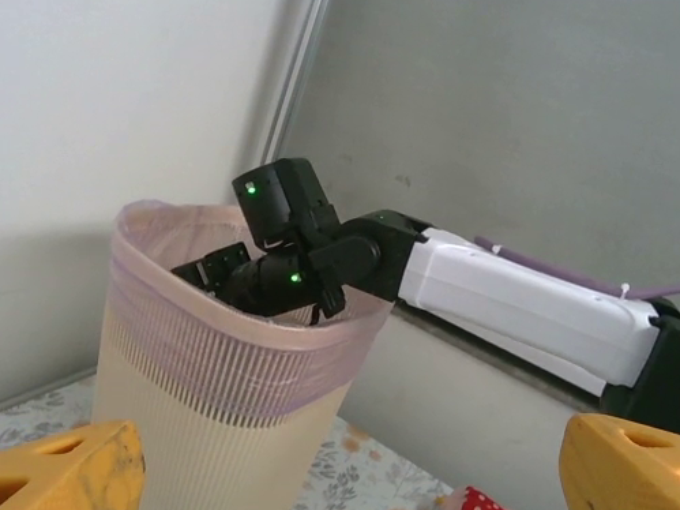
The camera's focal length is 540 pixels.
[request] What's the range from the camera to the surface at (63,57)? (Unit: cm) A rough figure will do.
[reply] 57 cm
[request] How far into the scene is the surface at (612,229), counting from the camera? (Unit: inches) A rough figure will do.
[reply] 29 in
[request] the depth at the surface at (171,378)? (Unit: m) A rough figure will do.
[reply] 0.44 m
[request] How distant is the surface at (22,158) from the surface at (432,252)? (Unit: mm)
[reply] 463 mm
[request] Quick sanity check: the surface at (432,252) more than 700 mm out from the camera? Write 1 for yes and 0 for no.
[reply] 0
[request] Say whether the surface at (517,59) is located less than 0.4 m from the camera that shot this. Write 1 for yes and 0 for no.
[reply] 0
